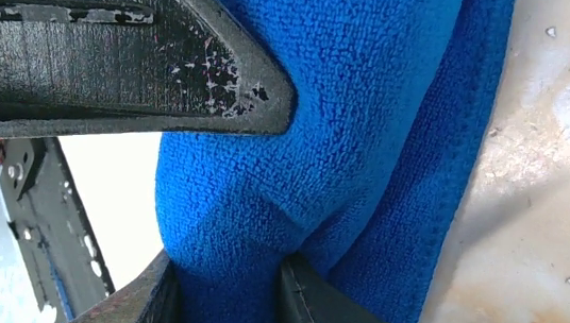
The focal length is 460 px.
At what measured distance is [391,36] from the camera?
98 millimetres

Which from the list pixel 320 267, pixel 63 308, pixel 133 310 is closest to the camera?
pixel 133 310

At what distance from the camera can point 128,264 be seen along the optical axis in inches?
10.10

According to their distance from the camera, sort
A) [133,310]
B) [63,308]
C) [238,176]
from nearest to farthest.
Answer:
[133,310]
[238,176]
[63,308]

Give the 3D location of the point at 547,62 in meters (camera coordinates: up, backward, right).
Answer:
(0.023, -0.113, 0.061)

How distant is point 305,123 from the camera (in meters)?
0.102

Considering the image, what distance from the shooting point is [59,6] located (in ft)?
0.284

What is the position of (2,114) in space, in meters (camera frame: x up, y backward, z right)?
(0.010, -0.092, -0.059)

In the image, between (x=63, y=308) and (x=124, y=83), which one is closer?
(x=124, y=83)

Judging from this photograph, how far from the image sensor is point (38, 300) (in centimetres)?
34.3

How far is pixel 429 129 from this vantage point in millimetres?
124

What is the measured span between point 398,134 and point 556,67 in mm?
39

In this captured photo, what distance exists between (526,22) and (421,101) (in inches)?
1.15

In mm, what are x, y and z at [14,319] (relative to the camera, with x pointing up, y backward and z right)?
(-145, -395, -249)

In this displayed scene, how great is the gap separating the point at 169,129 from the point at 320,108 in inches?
1.28

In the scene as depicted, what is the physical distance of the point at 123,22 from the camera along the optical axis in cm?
8.8

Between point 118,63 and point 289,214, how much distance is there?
51 mm

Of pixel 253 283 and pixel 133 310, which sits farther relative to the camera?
pixel 253 283

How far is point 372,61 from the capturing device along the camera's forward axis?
98mm

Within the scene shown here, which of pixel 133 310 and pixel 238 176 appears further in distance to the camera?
pixel 238 176

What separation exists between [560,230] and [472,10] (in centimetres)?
5.7

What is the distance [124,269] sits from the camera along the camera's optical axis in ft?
0.852

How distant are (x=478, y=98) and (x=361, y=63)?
1.56 inches
